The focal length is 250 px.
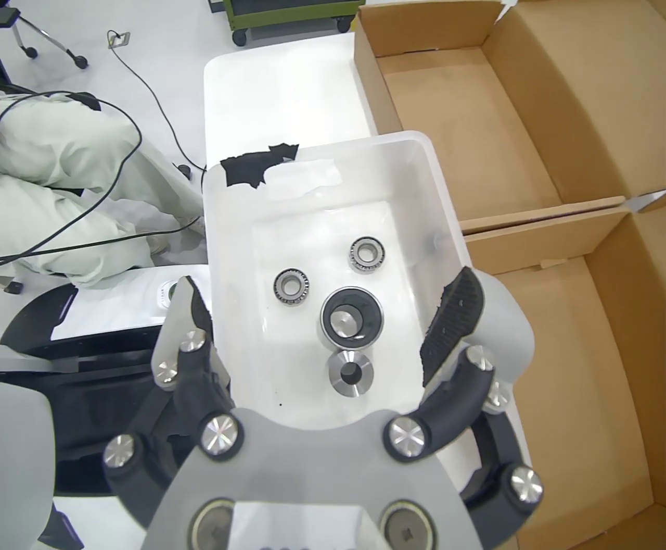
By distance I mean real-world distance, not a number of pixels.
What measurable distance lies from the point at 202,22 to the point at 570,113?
5.873ft

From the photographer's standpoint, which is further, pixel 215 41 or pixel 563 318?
pixel 215 41

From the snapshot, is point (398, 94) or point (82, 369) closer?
point (398, 94)

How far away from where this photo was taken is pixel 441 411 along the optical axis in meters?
0.066

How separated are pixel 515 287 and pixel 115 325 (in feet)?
2.266

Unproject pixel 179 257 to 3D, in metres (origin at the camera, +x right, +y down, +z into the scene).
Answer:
(-0.544, -0.032, 0.927)

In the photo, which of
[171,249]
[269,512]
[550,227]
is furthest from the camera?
[171,249]

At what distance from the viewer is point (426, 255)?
23.8cm

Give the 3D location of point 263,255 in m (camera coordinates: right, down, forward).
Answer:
(-0.071, -0.012, 0.288)

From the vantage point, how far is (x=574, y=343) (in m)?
0.245

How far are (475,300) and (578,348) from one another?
28.0cm

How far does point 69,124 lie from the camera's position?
448 millimetres

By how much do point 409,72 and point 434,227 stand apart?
0.278 m

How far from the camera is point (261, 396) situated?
0.817 ft

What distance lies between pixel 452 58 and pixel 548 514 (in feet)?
1.857

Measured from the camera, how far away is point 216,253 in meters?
0.192

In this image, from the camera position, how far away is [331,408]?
24.5cm

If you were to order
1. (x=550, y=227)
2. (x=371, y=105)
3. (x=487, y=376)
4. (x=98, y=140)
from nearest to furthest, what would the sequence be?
(x=487, y=376) < (x=550, y=227) < (x=371, y=105) < (x=98, y=140)

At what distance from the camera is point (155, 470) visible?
0.062 m

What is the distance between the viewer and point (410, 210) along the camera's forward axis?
25.4 centimetres

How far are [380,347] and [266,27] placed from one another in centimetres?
165.7

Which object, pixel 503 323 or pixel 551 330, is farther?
pixel 551 330

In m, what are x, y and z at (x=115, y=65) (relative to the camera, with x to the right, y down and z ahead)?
(-1.085, -1.037, 1.186)
